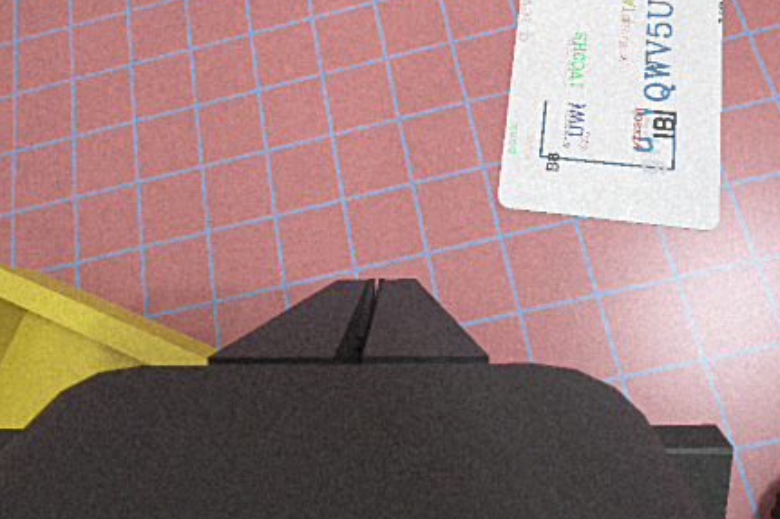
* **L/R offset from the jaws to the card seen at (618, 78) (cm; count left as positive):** -6.3
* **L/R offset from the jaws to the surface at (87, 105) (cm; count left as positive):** 9.0
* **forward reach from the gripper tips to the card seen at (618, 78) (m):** 0.031
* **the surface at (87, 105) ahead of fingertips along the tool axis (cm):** 5.0
